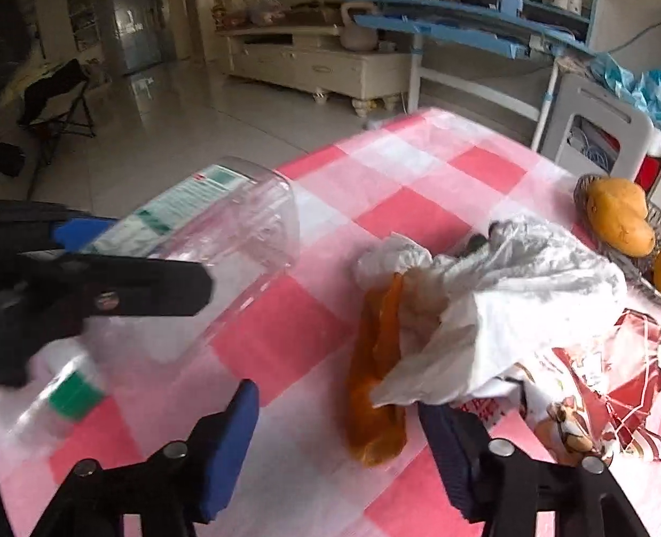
**Question:** Which is farther out, the spot at pixel (417, 129) or the spot at pixel (234, 334)?
**Answer:** spot at pixel (417, 129)

**Question:** So which is further, the spot at pixel (446, 412) or the spot at pixel (181, 498)?
**Answer:** spot at pixel (446, 412)

**Question:** Need depth of the crumpled white plastic bag at (515, 309) from the camera. (in centimetres) Number only.
**Answer:** 8.0

